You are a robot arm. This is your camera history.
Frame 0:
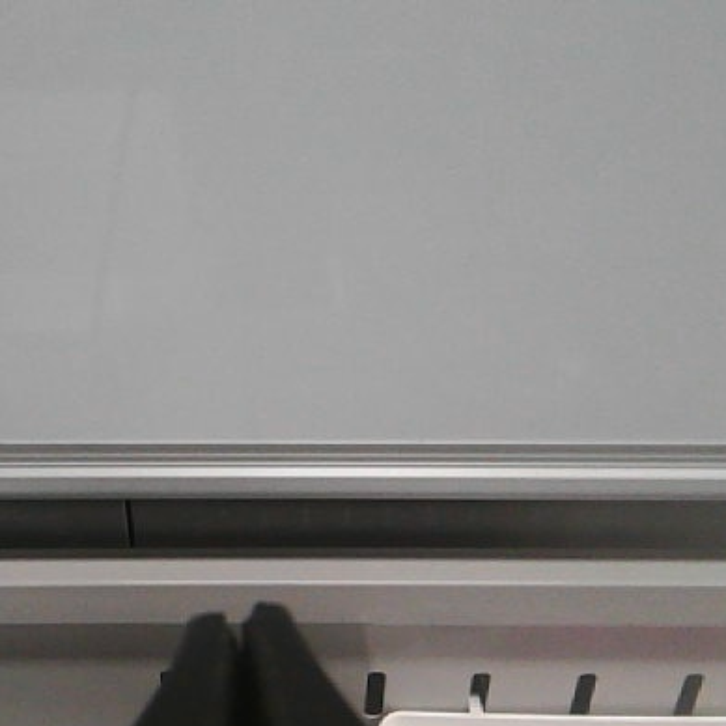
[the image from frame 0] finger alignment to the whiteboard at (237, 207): left 0.0 in / up 1.5 in
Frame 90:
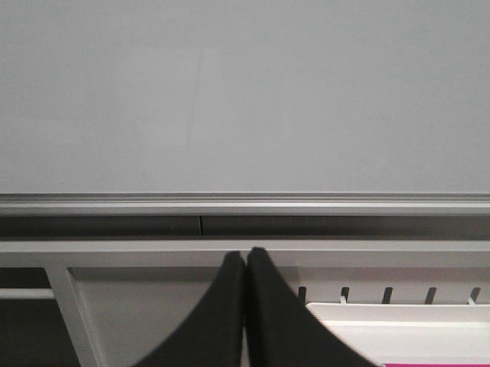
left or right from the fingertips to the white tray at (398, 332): right
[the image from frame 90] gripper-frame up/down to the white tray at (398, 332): down 7.4 in
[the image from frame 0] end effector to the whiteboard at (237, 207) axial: 6.6 in
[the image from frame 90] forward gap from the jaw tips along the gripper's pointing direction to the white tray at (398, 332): 6.9 in
